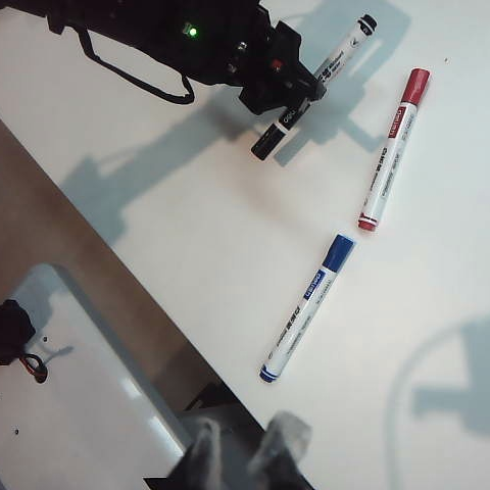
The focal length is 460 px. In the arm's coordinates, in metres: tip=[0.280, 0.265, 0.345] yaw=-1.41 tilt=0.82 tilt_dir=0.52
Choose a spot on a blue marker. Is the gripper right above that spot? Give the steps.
Blue marker: at (306, 308)
Where the gripper would land: (410, 363)
Gap right in the picture ≈ -0.085 m
Gap up in the picture ≈ 0.043 m
Picture right, in the arm's axes = (cos(yaw), sin(yaw)) = (cos(-1.41), sin(-1.41)) = (0.160, -0.987)
Picture up, in the arm's axes = (-sin(yaw), cos(yaw)) = (0.987, 0.160)
Move = gap right × picture right + gap up × picture up = -0.085 × (0.160, -0.987) + 0.043 × (0.987, 0.160) = (0.029, 0.091) m
Target = tip + move = (0.280, 0.265) + (0.029, 0.091) = (0.309, 0.356) m
Length of the move = √(0.029² + 0.091²) = 0.096 m
Lined up (within 0.02 m)? 0.096 ≥ 0.02, so no
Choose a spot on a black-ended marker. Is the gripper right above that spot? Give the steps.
Black-ended marker: at (334, 63)
Where the gripper would land: (410, 363)
Gap right in the picture ≈ -0.046 m
Gap up in the picture ≈ 0.239 m
Picture right, in the arm's axes = (cos(yaw), sin(yaw)) = (cos(-1.41), sin(-1.41)) = (0.160, -0.987)
Picture up, in the arm's axes = (-sin(yaw), cos(yaw)) = (0.987, 0.160)
Move = gap right × picture right + gap up × picture up = -0.046 × (0.160, -0.987) + 0.239 × (0.987, 0.160) = (0.229, 0.084) m
Target = tip + move = (0.280, 0.265) + (0.229, 0.084) = (0.509, 0.349) m
Length of the move = √(0.229² + 0.084²) = 0.244 m
Lined up (within 0.02 m)? 0.244 ≥ 0.02, so no
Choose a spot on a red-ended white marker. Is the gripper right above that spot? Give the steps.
Red-ended white marker: at (401, 125)
Where the gripper would land: (410, 363)
Gap right in the picture ≈ 0.001 m
Gap up in the picture ≈ 0.197 m
Picture right, in the arm's axes = (cos(yaw), sin(yaw)) = (cos(-1.41), sin(-1.41)) = (0.160, -0.987)
Picture up, in the arm's axes = (-sin(yaw), cos(yaw)) = (0.987, 0.160)
Move = gap right × picture right + gap up × picture up = 0.001 × (0.160, -0.987) + 0.197 × (0.987, 0.160) = (0.195, 0.031) m
Target = tip + move = (0.280, 0.265) + (0.195, 0.031) = (0.475, 0.296) m
Length of the move = √(0.195² + 0.031²) = 0.197 m
Lined up (within 0.02 m)? 0.197 ≥ 0.02, so no
